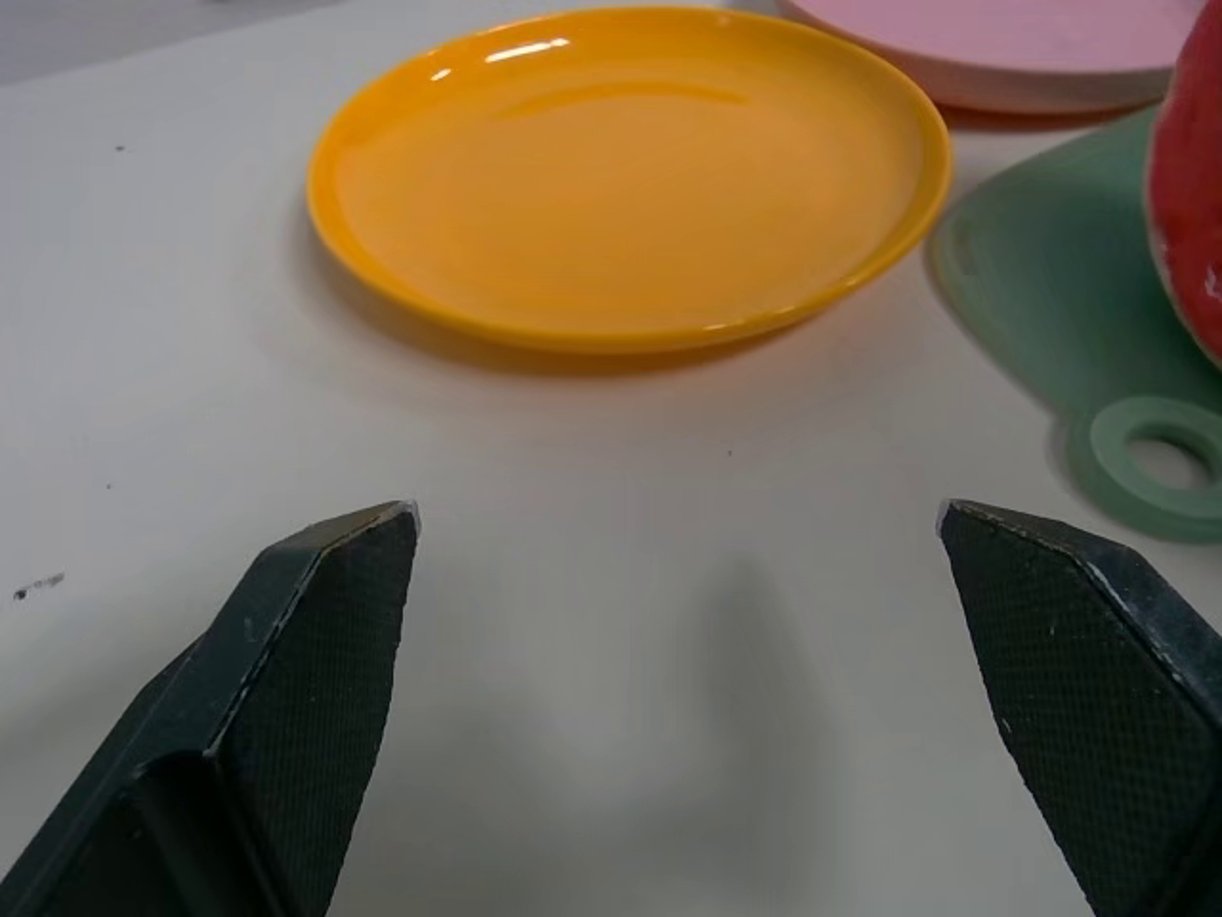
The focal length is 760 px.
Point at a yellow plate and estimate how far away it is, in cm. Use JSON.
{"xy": [631, 172], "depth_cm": 25.5}
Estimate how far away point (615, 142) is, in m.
0.269
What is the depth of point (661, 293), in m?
0.210
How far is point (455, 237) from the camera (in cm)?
23.1
